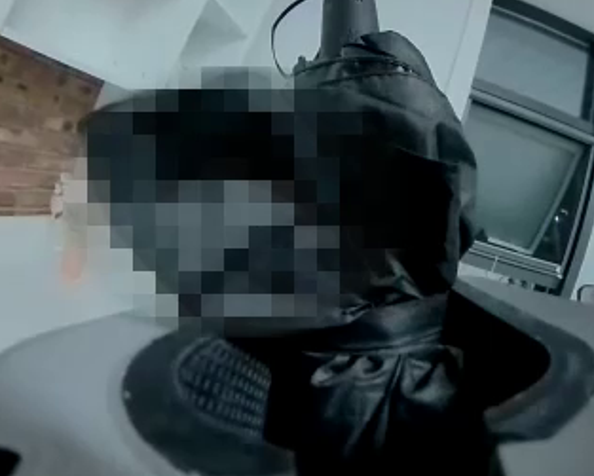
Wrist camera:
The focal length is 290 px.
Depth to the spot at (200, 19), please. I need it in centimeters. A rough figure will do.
79 centimeters
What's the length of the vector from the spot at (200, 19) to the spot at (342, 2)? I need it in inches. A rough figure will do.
39 inches
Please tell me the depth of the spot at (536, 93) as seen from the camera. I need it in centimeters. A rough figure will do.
120 centimeters
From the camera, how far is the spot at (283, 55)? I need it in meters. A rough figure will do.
1.12 meters
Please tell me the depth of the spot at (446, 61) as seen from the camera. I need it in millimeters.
941 millimeters
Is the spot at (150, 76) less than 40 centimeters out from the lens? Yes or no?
no
